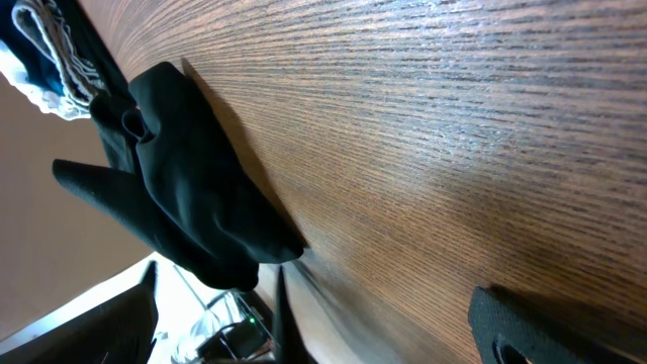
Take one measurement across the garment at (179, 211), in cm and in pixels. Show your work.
Physical span ≈ 18.5 cm
Endpoints: (102, 96), (230, 288)
Span in the image = √((230 − 102)² + (288 − 96)²) = 231 px
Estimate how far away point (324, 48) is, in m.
0.094
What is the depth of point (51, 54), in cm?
45.0
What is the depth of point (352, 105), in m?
0.098
